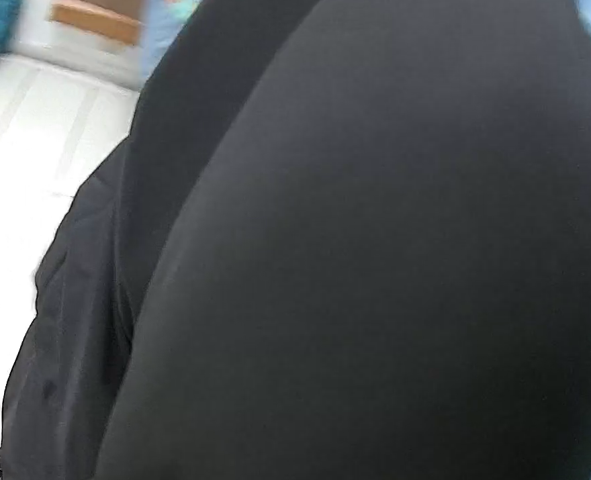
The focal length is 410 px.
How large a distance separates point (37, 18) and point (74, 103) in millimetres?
430

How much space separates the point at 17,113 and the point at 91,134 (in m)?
0.320

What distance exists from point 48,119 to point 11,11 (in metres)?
0.501

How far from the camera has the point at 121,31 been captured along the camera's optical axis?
137.7 centimetres

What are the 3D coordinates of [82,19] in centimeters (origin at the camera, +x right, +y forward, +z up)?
(-78.0, 128.0, 88.7)

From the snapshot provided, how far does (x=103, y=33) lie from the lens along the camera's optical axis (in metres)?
1.357

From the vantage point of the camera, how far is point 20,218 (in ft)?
3.600

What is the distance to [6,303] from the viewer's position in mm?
952

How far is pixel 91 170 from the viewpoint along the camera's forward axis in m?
1.364

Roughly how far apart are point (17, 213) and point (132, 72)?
0.867 m

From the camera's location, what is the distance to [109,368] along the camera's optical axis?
0.122m

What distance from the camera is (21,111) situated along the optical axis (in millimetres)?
1282

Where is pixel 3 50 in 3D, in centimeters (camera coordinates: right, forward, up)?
(-119.3, 130.1, 86.3)

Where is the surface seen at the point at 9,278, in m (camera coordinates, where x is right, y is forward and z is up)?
(-0.825, 0.990, -0.088)

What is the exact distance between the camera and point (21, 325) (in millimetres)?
954

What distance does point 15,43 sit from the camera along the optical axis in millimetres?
1349
